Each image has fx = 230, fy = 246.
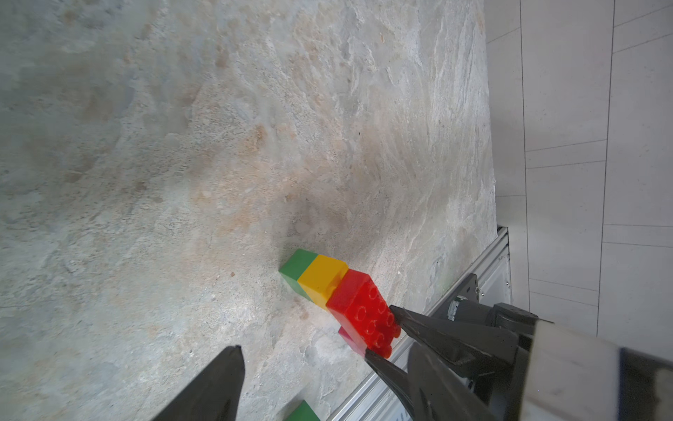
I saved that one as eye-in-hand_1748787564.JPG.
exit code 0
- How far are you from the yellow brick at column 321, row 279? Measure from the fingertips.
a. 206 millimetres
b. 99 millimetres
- b
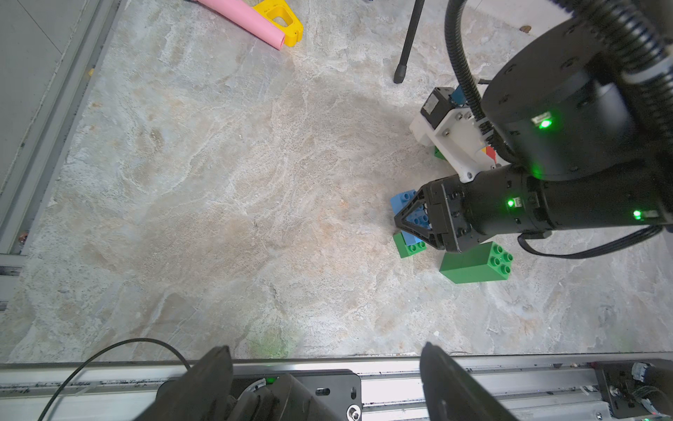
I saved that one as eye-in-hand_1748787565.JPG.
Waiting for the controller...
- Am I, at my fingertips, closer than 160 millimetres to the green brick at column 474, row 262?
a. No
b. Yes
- a
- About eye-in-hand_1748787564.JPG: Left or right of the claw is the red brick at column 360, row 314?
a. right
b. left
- a
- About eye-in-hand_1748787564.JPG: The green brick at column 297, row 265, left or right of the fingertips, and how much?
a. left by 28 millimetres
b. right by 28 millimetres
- a
